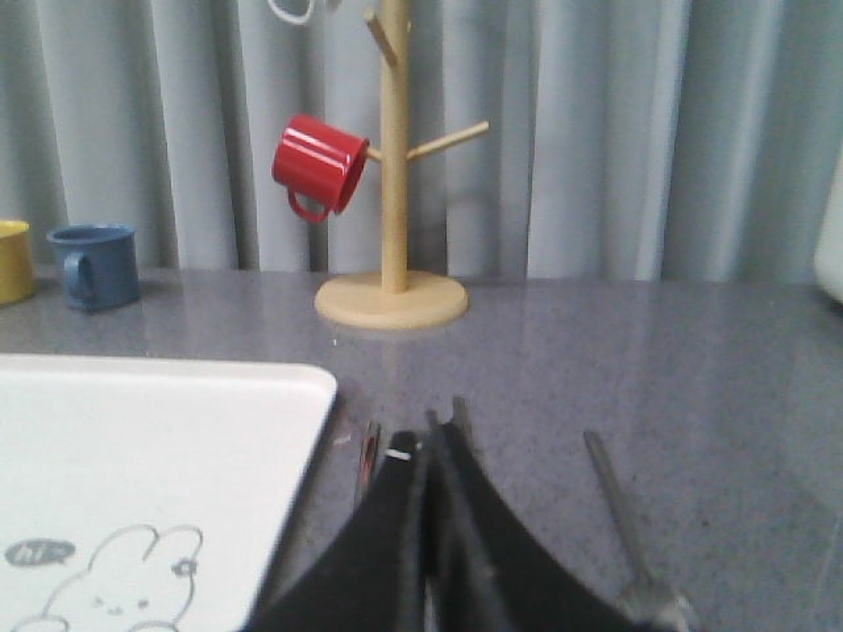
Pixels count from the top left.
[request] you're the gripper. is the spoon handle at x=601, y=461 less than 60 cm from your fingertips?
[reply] Yes
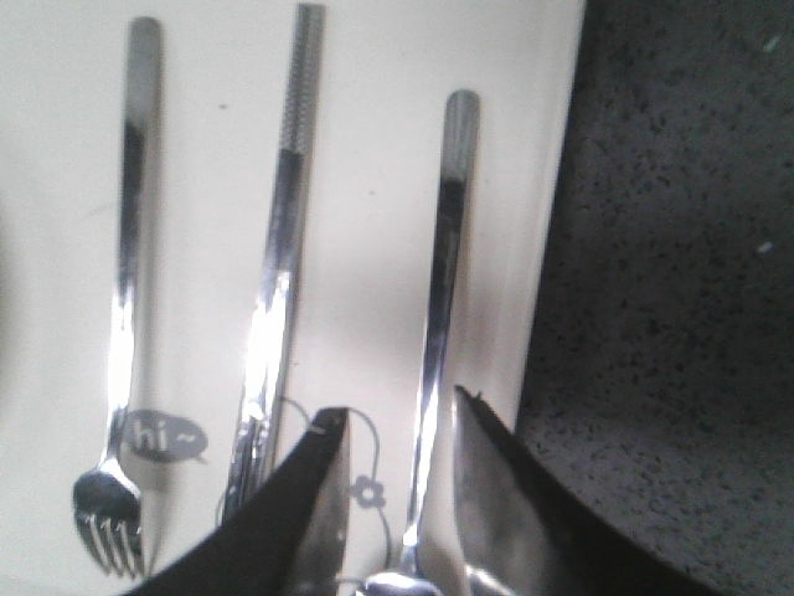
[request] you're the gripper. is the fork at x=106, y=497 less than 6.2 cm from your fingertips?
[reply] No
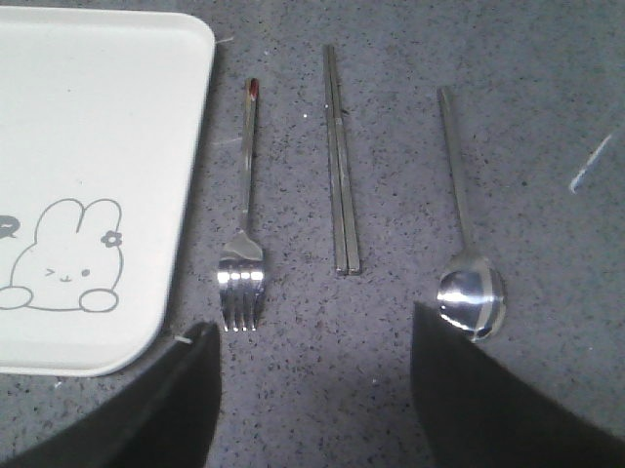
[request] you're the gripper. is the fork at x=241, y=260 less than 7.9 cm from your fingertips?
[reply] No
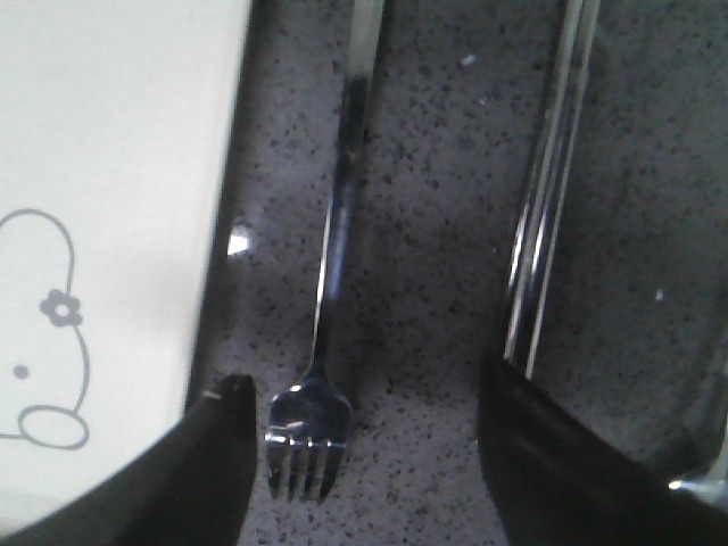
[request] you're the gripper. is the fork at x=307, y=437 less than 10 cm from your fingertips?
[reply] Yes
